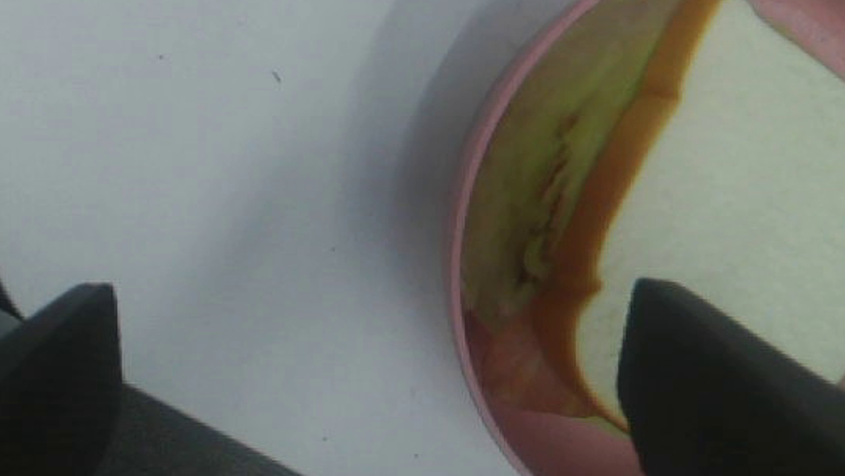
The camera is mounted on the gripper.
The lateral offset of the pink plate at (586, 467) from the gripper fingertips is 8 cm right.
Moving straight along its axis, the tool tip reaches the level of the pink plate at (586, 467) after 12 cm.
Measured in the wrist cam image, the pink plate at (586, 467)'s vertical distance from the end effector's aim line is 14 cm down.
